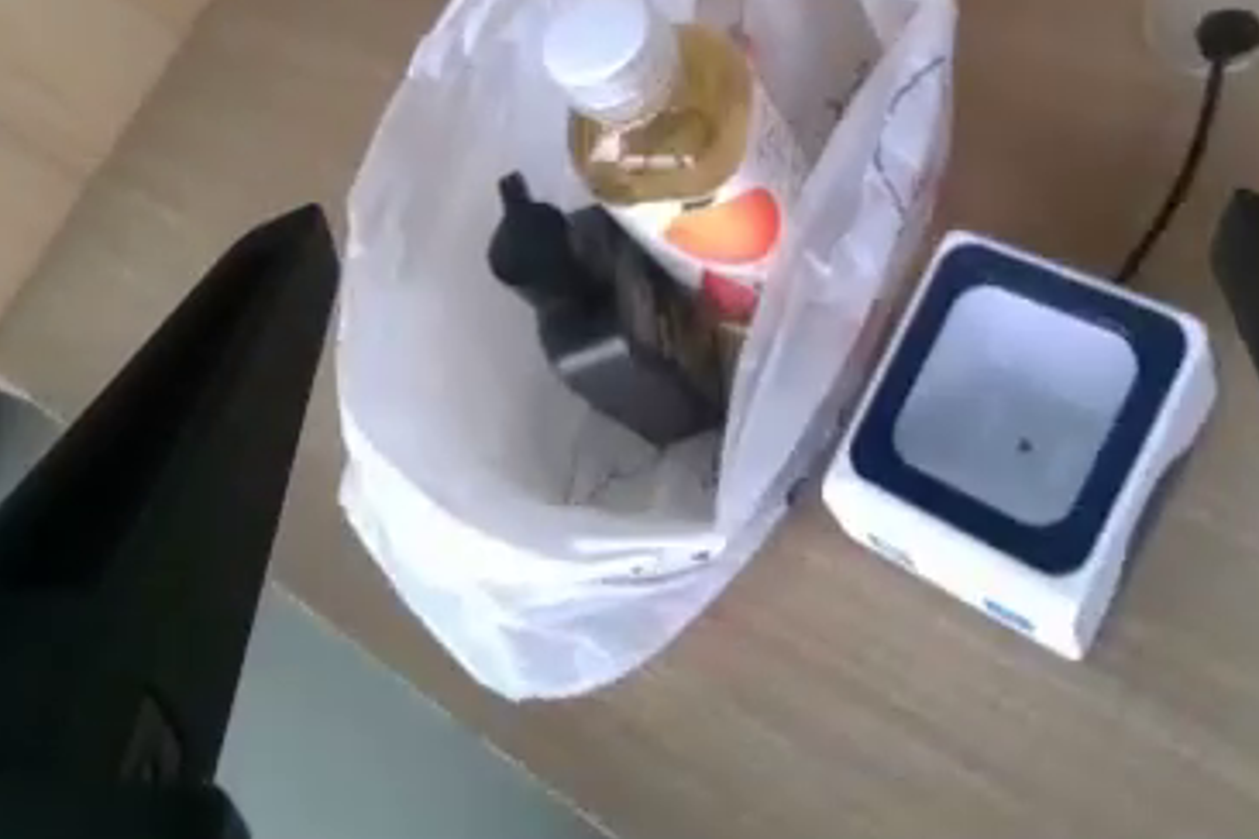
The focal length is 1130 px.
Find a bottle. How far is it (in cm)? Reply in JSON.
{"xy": [689, 163], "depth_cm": 37.0}
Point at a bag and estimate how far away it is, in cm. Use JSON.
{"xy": [558, 538], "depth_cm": 38.3}
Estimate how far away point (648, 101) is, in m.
0.355
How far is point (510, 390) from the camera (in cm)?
48.8
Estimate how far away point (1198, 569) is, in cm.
37.9
